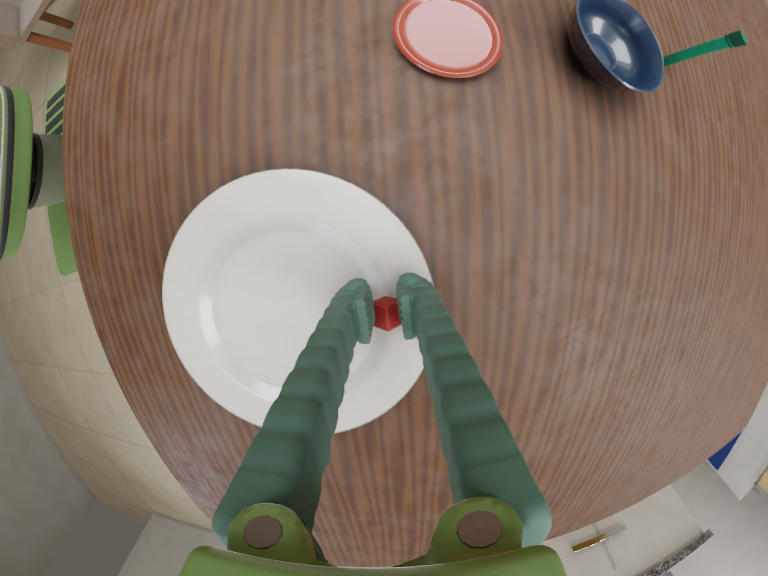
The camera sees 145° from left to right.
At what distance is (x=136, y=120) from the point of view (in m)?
0.214

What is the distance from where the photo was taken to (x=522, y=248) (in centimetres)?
25.2

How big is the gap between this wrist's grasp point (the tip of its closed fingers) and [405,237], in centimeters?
5.4

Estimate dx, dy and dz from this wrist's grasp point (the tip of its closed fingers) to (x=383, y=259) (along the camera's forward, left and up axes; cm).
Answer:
(1.0, 0.1, 3.4)

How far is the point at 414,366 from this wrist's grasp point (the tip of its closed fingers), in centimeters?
7.7

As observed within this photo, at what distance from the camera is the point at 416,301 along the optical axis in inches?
7.47

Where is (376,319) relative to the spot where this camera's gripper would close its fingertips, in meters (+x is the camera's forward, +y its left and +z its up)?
(0.006, 0.007, -0.013)

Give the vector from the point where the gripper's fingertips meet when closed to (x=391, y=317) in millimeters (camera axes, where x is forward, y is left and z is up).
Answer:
(0, -5, -11)

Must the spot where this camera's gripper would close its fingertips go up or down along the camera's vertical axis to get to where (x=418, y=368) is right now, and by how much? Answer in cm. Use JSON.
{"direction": "down", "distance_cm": 6.3}

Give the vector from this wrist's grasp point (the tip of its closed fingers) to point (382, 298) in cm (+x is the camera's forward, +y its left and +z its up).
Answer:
(1.5, 0.2, 0.3)

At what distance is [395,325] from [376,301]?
0.024 meters

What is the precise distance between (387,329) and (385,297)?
0.095 feet

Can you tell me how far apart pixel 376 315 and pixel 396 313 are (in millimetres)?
16

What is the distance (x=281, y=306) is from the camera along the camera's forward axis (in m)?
0.260

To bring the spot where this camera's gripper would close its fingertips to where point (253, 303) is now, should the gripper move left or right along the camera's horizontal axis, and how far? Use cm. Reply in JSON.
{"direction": "left", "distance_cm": 11.9}

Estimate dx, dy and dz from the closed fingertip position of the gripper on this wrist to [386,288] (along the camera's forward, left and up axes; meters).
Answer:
(0.019, -0.001, 0.011)

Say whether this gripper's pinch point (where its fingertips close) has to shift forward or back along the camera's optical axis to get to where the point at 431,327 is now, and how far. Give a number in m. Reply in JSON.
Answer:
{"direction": "back", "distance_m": 0.085}

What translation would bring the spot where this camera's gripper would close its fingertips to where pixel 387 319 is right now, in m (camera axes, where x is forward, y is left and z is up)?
(-0.002, -0.002, -0.013)

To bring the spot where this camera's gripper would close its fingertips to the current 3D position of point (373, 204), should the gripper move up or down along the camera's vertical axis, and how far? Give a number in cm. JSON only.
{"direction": "up", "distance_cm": 7.6}

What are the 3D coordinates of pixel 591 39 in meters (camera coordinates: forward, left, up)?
(0.177, -0.206, 0.246)
